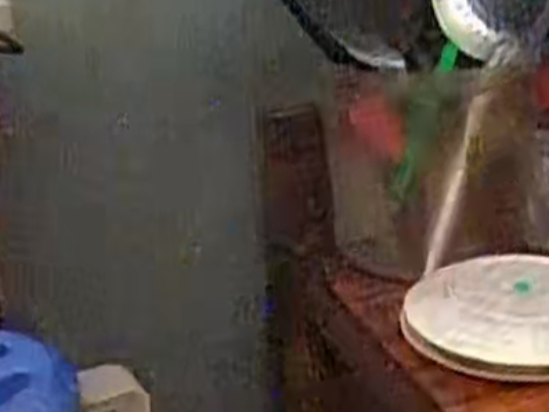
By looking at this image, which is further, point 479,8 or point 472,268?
point 479,8

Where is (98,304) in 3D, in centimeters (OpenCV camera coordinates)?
(-18.4, 10.4, 114.0)

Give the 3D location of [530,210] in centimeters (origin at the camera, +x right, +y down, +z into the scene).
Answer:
(27.7, 0.5, 120.6)

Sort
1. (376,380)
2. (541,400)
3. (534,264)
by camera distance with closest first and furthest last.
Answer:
(541,400), (534,264), (376,380)

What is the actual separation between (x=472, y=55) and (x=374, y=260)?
23.5 centimetres

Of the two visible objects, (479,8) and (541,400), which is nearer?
(541,400)

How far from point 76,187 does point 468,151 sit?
388 mm

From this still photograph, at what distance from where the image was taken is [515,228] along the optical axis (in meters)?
1.202

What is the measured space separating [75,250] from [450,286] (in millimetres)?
379

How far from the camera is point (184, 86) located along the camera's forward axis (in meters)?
1.005

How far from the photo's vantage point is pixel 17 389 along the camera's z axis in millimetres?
557

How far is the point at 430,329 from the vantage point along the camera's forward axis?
91.3cm

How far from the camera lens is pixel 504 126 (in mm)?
1125

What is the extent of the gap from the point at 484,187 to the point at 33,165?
464 millimetres

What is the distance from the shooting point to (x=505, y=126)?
3.700 feet

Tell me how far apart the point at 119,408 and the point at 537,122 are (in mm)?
716

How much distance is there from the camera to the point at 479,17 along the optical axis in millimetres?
1150

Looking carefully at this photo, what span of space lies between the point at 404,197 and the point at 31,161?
360 mm

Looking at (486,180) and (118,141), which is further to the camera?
(486,180)

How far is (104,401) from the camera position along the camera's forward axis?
572 millimetres

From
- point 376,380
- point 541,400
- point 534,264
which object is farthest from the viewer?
point 376,380

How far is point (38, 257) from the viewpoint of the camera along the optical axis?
1.070 m

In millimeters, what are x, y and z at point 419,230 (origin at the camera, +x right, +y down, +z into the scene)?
(147, 24, 1121)
